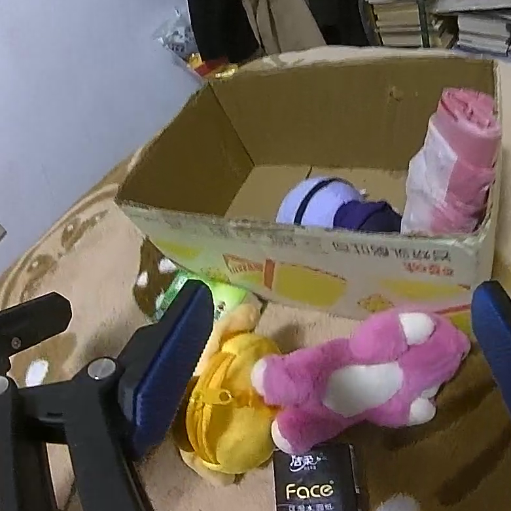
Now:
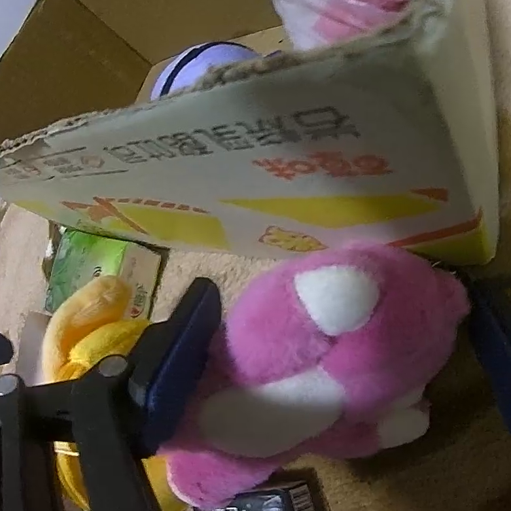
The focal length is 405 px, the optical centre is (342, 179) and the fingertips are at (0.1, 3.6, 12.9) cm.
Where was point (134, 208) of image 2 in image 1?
[292, 270]
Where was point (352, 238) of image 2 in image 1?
[416, 305]
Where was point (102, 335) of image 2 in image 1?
[245, 338]
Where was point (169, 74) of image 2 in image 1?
[304, 196]
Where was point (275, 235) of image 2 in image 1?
[372, 300]
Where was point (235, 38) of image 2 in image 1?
[333, 169]
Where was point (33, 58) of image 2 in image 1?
[182, 136]
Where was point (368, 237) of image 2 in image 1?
[424, 306]
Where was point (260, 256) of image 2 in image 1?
[343, 314]
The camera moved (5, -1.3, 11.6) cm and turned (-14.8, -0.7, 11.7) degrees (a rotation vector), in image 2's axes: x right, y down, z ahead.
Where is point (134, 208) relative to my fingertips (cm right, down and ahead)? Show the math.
Match in image 1: (292, 270)
Lens distortion: too large to triangulate
Depth by eye ~ 12.0 cm
Right of the camera ~ -6.8 cm
Down from the camera ~ 1.0 cm
Offset = (right, down, depth) - fingertips = (-6.8, 1.0, 12.0) - (0.1, 3.6, 12.9) = (-6.9, -2.6, -0.9) cm
If I closed now, would that point be between the fingertips? no
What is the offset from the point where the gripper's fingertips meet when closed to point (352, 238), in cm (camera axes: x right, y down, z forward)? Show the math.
Match in image 1: (416, 305)
Lens distortion: too large to triangulate
Depth by eye ~ 11.2 cm
Right of the camera = (x - centre x) * depth / focal length = (352 - 342) * 11.2 / 405 = 0.3 cm
Down from the camera = (y - centre y) * depth / focal length = (238 - 179) * 11.2 / 405 = 1.6 cm
Offset = (right, down, depth) - fingertips = (0.3, 1.6, 11.2) - (0.1, 3.6, 12.9) = (0.2, -2.0, -1.7) cm
If I closed now, would that point be between the fingertips? no
